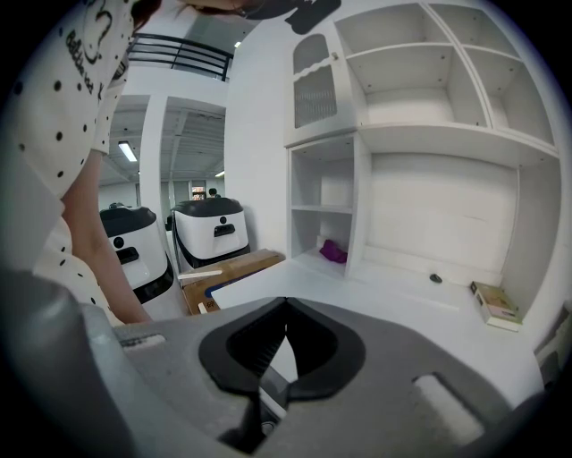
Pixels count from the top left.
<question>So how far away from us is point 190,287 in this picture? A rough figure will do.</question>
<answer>Roughly 53 cm from the viewpoint.</answer>
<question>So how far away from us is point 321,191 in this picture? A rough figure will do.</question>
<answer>Roughly 71 cm from the viewpoint.</answer>
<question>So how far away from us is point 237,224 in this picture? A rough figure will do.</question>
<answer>Roughly 100 cm from the viewpoint.</answer>
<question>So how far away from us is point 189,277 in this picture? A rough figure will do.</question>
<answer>Roughly 57 cm from the viewpoint.</answer>
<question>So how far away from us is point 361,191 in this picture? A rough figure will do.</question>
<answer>Roughly 39 cm from the viewpoint.</answer>
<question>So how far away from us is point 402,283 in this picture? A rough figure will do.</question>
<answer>Roughly 38 cm from the viewpoint.</answer>
